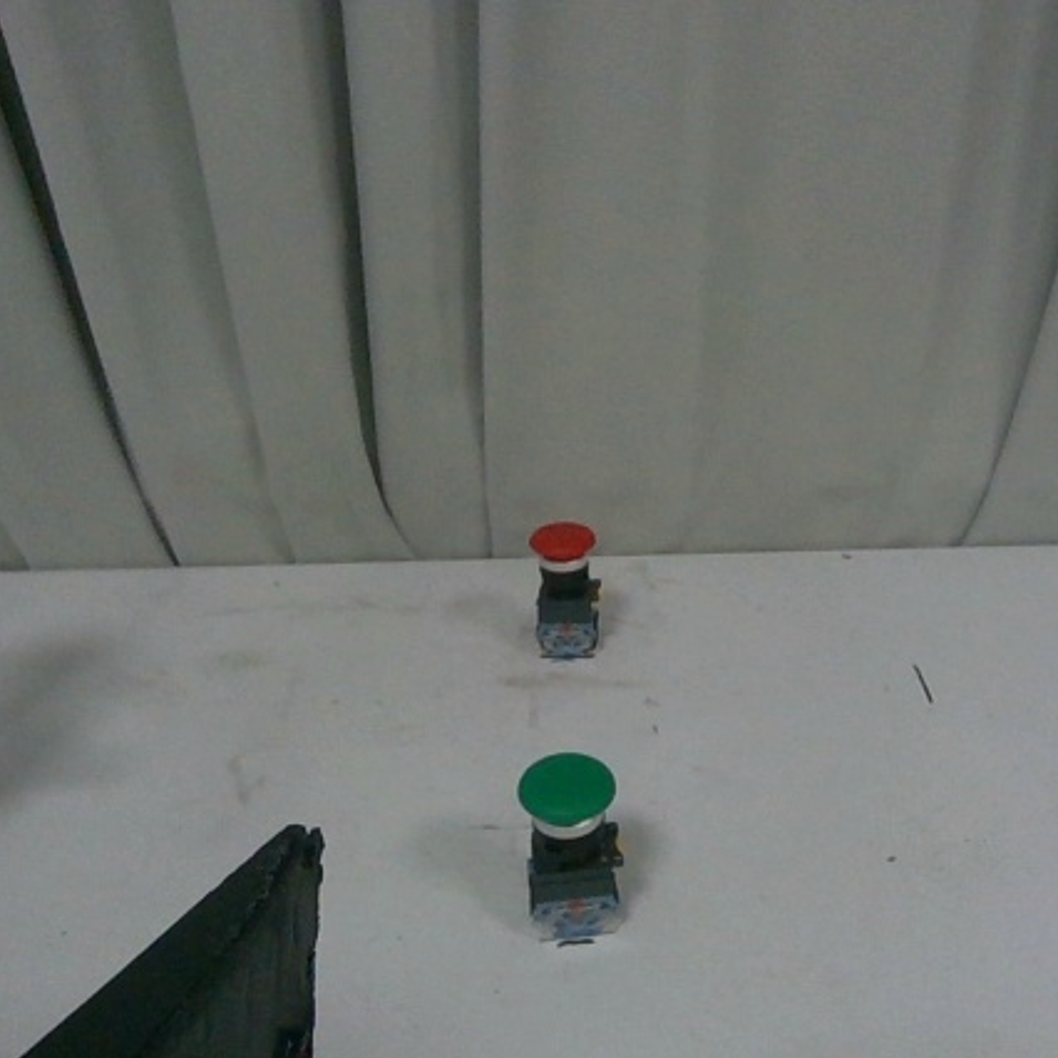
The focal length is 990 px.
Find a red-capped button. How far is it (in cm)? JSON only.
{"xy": [562, 540], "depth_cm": 56.8}
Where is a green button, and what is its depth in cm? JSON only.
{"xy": [567, 788], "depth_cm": 37.8}
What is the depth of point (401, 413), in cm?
62.5
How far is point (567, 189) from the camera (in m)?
0.548
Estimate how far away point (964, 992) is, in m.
0.387
